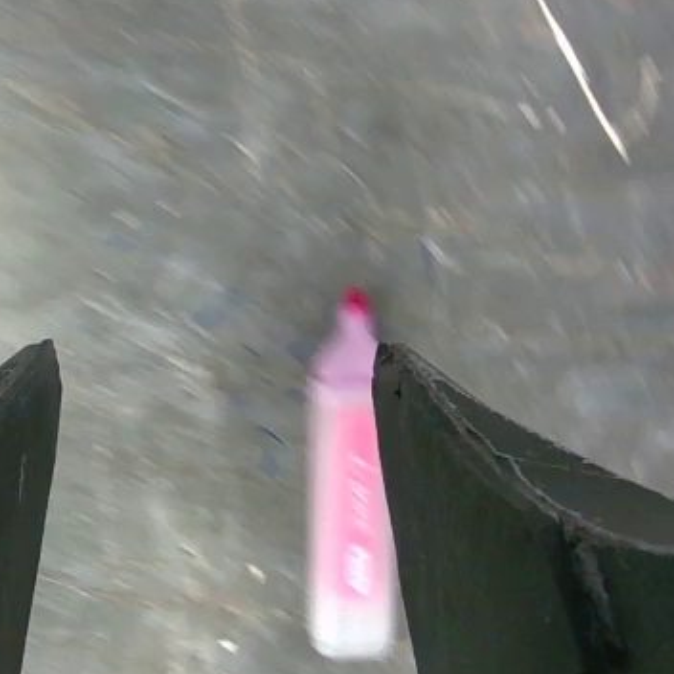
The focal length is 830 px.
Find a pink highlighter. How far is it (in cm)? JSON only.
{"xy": [351, 569], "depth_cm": 22.7}
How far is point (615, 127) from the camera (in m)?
0.226
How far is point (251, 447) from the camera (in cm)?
23.7
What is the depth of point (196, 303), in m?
0.233
